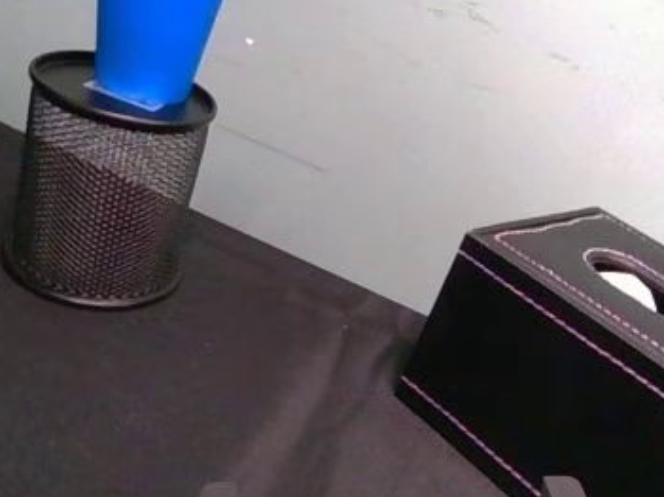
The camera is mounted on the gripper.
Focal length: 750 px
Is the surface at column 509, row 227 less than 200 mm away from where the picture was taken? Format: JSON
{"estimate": false}
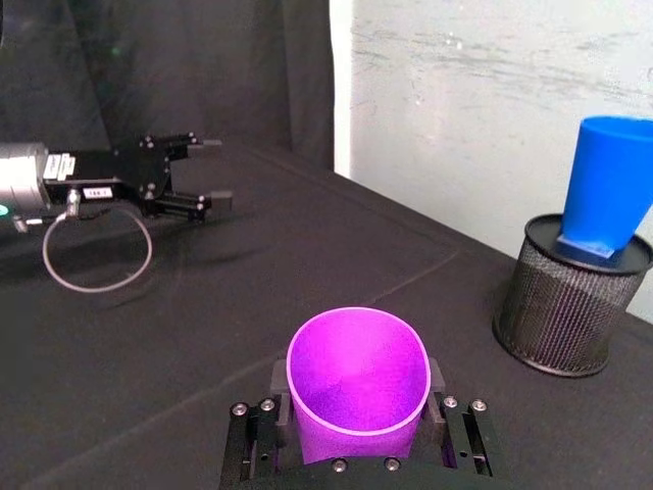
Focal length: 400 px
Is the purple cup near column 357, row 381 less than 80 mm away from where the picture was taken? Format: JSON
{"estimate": false}
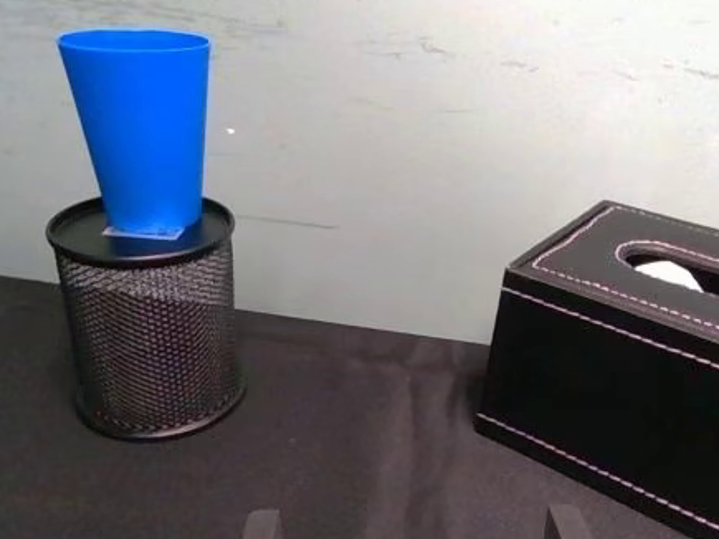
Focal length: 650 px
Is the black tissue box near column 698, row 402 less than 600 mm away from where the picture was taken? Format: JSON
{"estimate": true}
